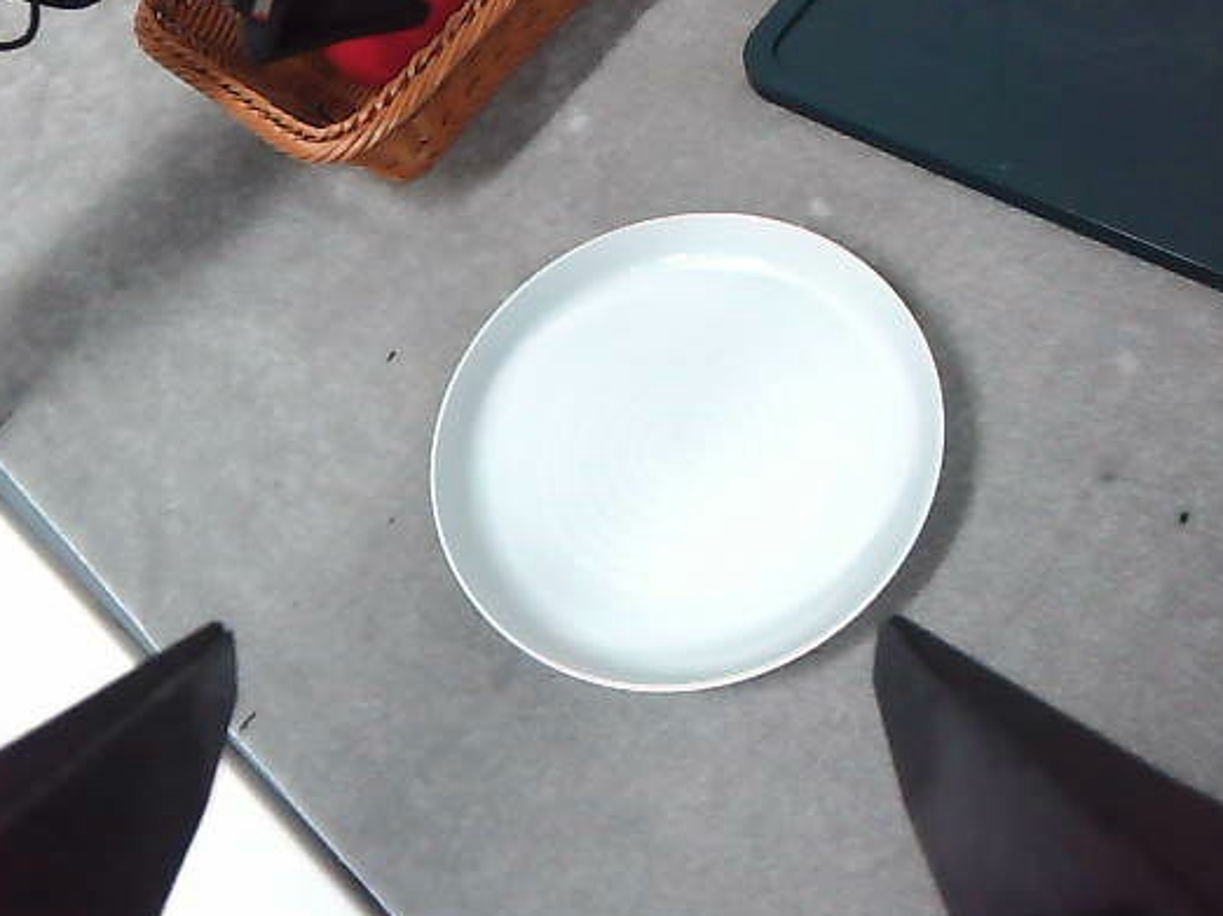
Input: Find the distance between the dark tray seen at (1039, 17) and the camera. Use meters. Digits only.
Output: 0.420
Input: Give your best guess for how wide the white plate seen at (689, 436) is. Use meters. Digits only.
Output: 0.183
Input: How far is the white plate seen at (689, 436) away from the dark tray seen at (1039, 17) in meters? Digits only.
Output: 0.219
